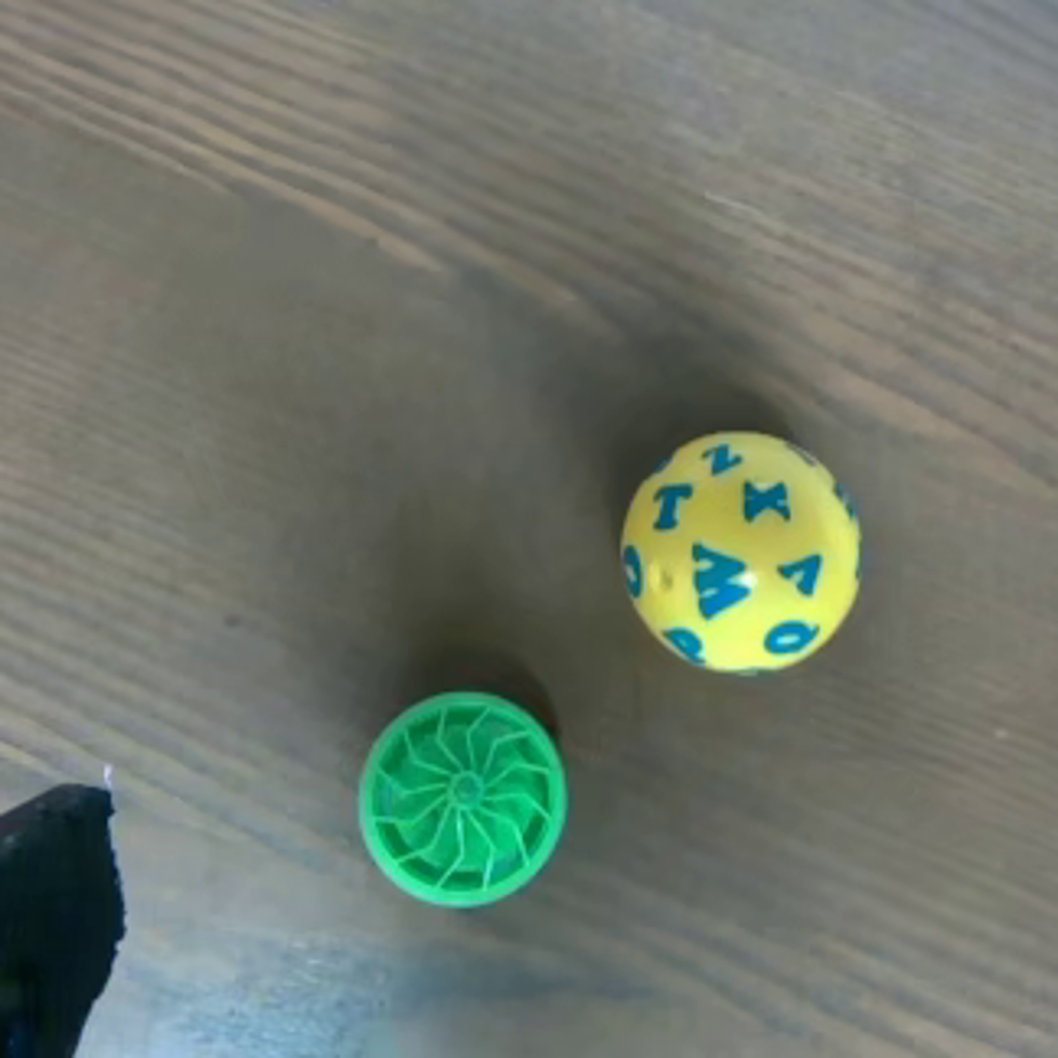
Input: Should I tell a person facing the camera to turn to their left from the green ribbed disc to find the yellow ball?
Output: yes
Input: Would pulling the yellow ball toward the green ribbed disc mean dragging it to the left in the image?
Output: yes
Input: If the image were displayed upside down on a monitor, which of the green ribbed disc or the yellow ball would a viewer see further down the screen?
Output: the yellow ball
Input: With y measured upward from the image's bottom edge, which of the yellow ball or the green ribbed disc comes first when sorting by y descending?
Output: the yellow ball
